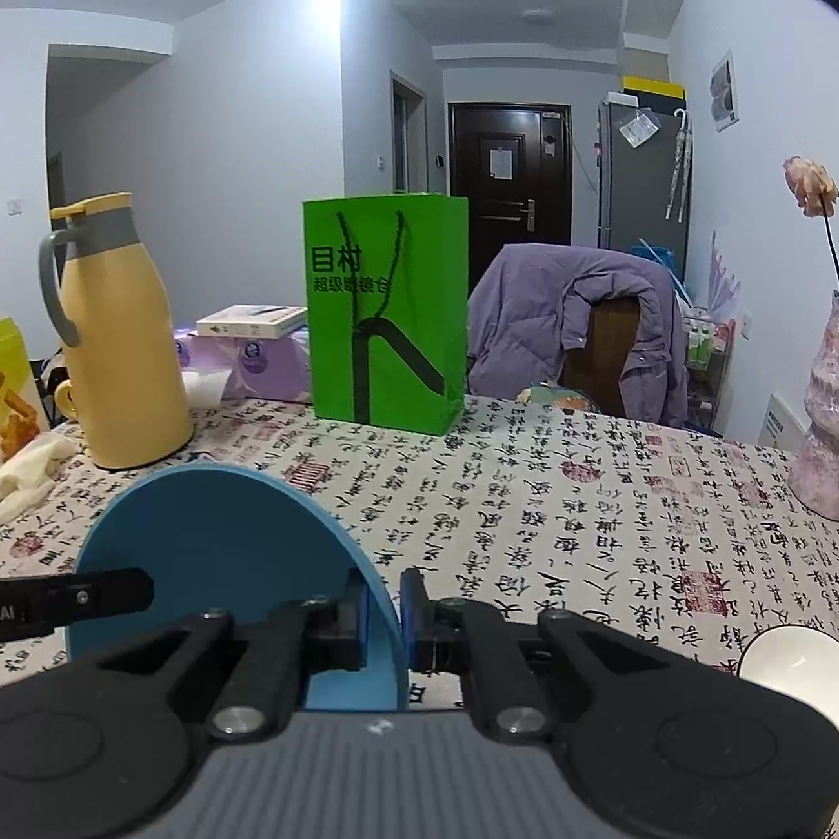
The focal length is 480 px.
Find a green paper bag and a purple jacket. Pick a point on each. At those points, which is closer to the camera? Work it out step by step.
Green paper bag: at (386, 260), depth ~ 48.7 cm
Purple jacket: at (529, 307), depth ~ 107.5 cm
Comparison: 48.7 < 107.5
Closer: green paper bag
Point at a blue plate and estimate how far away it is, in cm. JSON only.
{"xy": [221, 537], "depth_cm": 17.5}
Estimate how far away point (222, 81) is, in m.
2.26
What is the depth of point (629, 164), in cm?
216.8
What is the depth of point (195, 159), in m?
2.60
